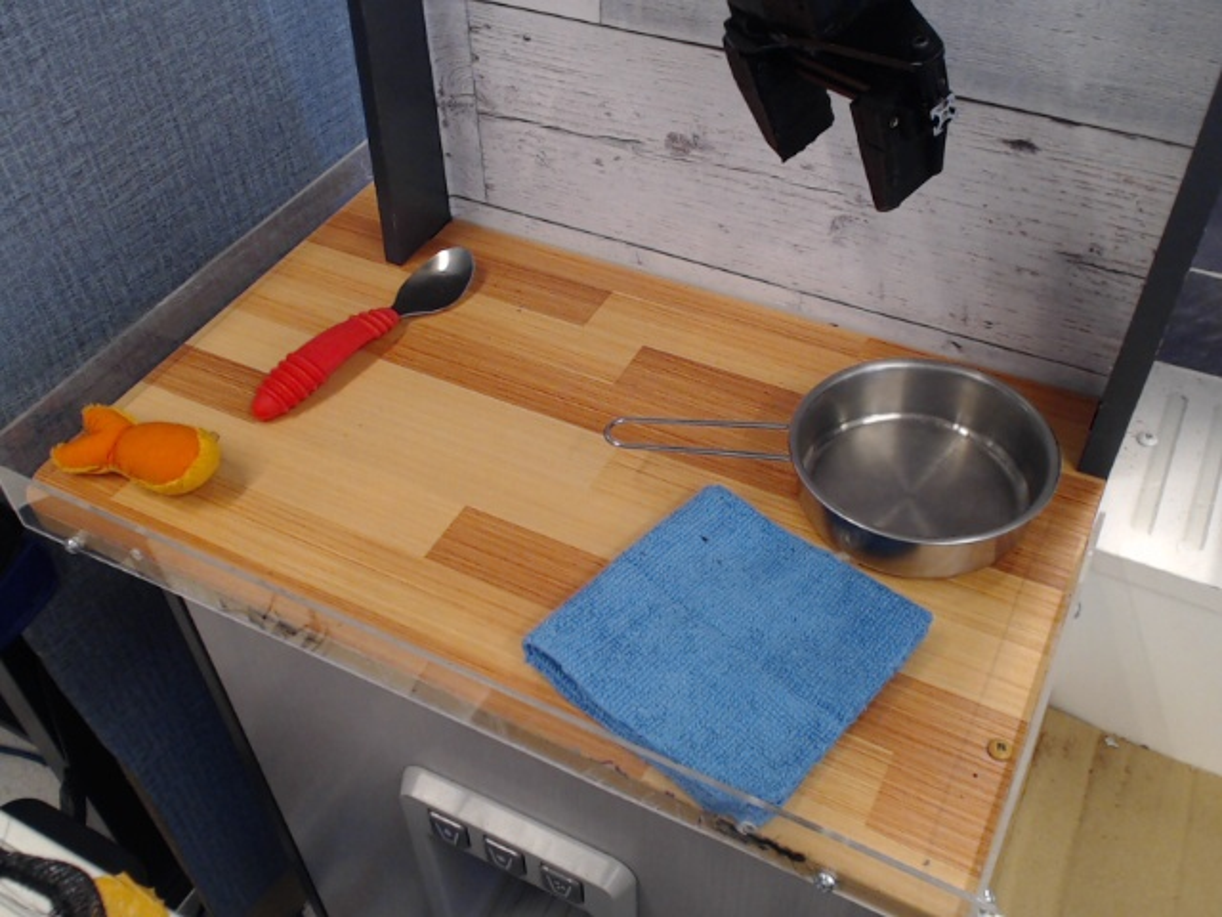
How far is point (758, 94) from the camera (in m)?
0.419
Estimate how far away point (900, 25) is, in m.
0.359
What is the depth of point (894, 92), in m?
0.363
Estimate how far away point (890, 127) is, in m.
0.368
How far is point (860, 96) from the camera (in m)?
0.384
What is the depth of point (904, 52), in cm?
35.1
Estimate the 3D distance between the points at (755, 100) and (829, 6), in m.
0.065
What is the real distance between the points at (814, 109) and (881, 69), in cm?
6.2
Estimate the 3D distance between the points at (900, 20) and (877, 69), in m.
0.021
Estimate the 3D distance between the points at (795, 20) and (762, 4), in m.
0.015
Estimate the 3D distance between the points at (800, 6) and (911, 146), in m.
0.063
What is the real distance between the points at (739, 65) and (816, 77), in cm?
3.1
